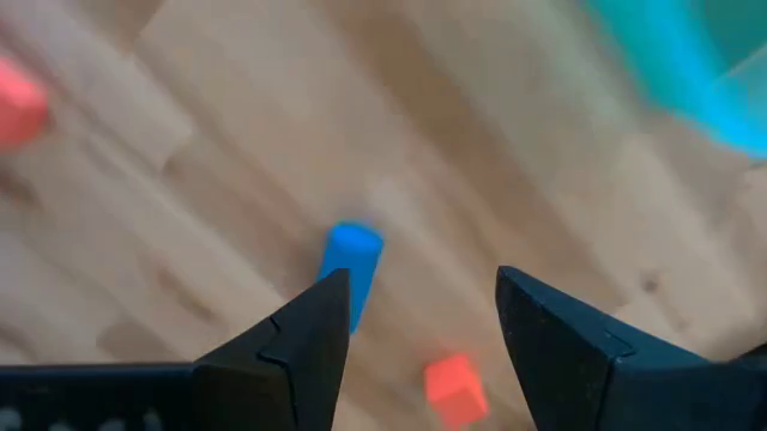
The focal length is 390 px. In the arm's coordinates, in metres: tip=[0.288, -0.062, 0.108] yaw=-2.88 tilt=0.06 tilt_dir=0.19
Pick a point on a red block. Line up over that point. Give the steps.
Red block: pixel (454, 386)
Spot straight below the gripper: (423, 175)
Gap right in the picture ≈ 0.024 m
Gap up in the picture ≈ -0.130 m
Picture right, in the arm's axes = (cos(yaw), sin(yaw)) = (cos(-2.88), sin(-2.88)) = (-0.966, -0.259)
Picture up, in the arm's axes = (-sin(yaw), cos(yaw)) = (0.259, -0.966)
Move = gap right × picture right + gap up × picture up = 0.024 × (-0.966, -0.259) + (-0.130) × (0.259, -0.966) = (-0.057, 0.119) m
Goal = tip + move = (0.288, -0.062) + (-0.057, 0.119) = (0.231, 0.057) m
Length of the move = √((-0.057)² + 0.119²) = 0.132 m
Lined up to begin with (within 0.02 m)? 0.132 ≥ 0.02, so no
